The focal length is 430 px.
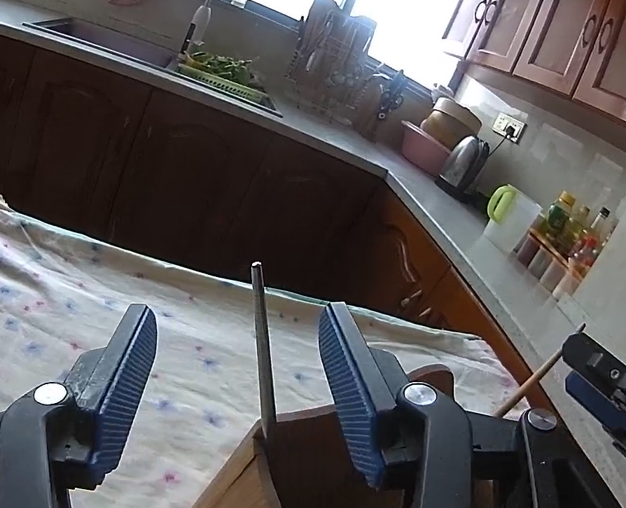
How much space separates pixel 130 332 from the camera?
9.8 cm

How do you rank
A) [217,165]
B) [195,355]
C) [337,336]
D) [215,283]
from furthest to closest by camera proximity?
[217,165] > [215,283] > [195,355] > [337,336]

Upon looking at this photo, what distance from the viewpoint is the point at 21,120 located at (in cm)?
94.5

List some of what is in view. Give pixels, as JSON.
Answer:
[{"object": "metal utensil handle", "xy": [263, 353]}]

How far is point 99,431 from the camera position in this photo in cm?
7.1

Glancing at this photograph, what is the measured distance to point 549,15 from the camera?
3.509ft

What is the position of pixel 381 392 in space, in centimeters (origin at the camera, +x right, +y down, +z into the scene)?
(1.5, 2.9, 8.7)

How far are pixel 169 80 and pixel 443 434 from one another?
1.105 metres

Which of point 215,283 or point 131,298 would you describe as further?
point 215,283

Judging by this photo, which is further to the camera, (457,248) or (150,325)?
(457,248)

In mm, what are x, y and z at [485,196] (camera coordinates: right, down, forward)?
(678, -204, 1580)

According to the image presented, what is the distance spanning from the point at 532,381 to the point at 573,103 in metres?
1.114

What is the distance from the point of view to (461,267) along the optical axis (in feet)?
2.864

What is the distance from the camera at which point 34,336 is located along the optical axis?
28.7 cm

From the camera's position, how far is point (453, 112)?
1.538m

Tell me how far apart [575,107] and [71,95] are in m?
1.410

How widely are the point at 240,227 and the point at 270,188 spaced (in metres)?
0.152

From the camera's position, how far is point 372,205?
1.284m
